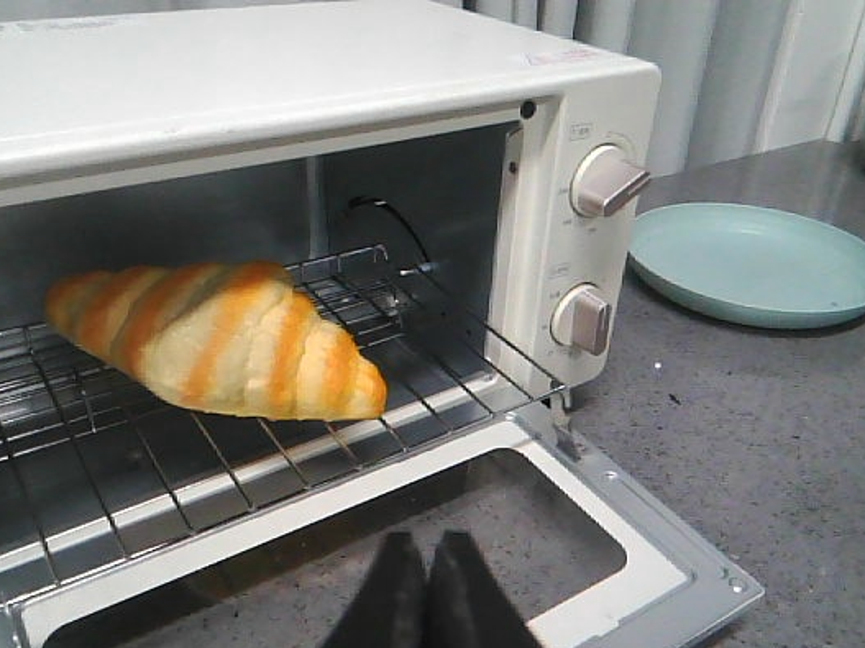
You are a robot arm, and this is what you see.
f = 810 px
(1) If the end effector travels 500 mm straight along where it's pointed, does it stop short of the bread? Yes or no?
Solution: no
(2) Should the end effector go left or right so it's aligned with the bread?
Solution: left
